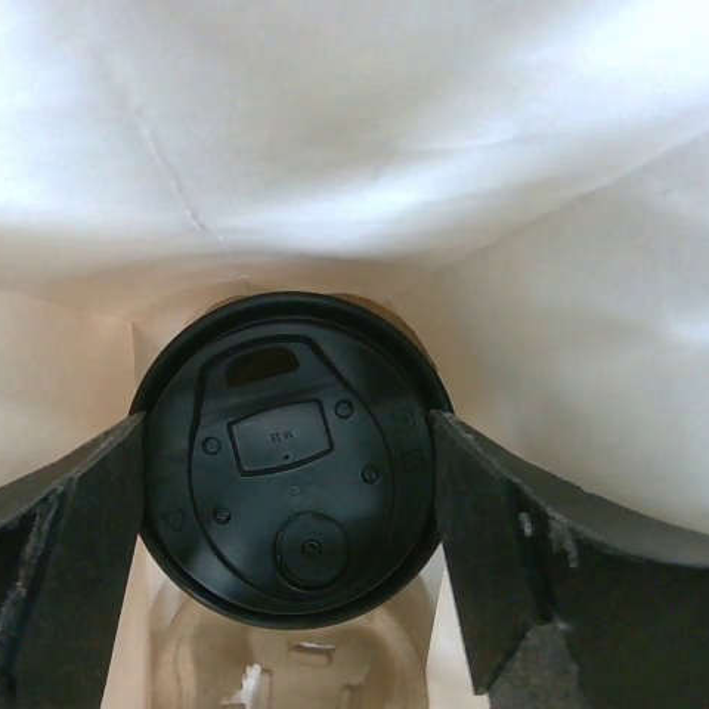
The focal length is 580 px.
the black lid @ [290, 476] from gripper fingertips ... 1.2 centimeters
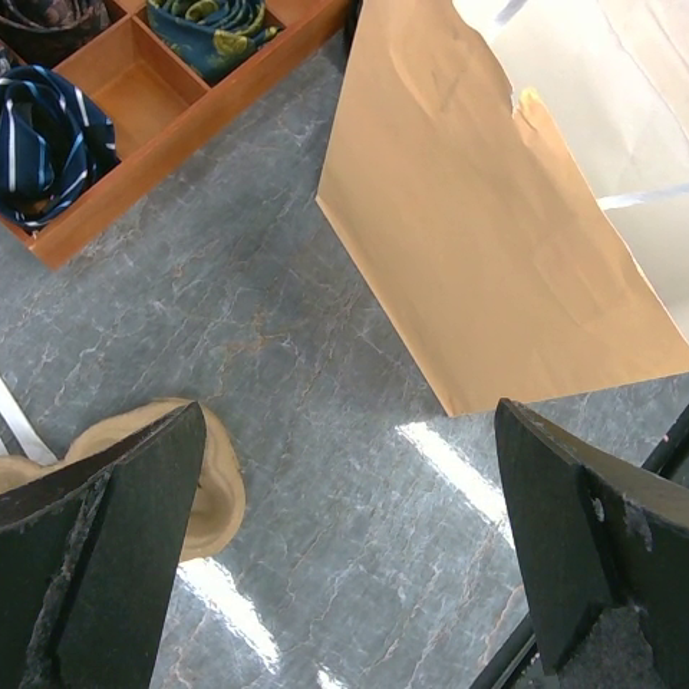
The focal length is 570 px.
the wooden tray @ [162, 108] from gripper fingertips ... 40.0 centimeters
